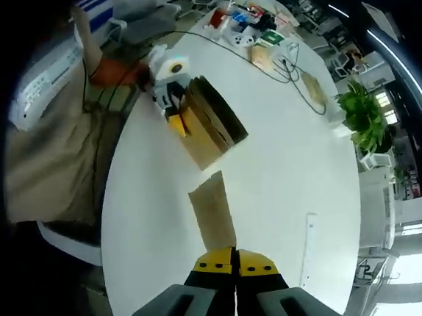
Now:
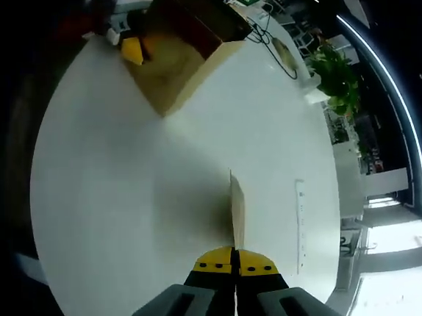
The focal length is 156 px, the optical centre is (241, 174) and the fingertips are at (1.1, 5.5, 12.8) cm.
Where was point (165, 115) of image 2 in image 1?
[204, 168]
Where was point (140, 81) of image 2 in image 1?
[185, 143]
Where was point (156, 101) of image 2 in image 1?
[197, 159]
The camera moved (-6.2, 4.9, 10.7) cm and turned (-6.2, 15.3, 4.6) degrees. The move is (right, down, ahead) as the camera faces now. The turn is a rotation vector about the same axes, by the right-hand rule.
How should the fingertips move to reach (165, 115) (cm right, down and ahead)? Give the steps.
Same point in image 1: (204, 168)
Lens distortion: too large to triangulate
Depth by eye ≈ 19.2 cm
Right of the camera ≈ -10.8 cm
Down from the camera ≈ -8.3 cm
Offset = (right, down, depth) - fingertips = (-10.8, -8.3, 19.2) - (1.1, 5.5, 12.8) = (-11.9, -13.8, 6.4) cm
Between the fingers? no
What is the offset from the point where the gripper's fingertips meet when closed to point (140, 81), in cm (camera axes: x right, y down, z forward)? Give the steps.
Same point in image 1: (185, 143)
Lens distortion: too large to triangulate
Depth by eye ≈ 16.0 cm
Right of the camera ≈ -14.6 cm
Down from the camera ≈ -13.3 cm
Offset = (right, down, depth) - fingertips = (-14.6, -13.3, 16.0) - (1.1, 5.5, 12.8) = (-15.7, -18.8, 3.2) cm
Between the fingers? no
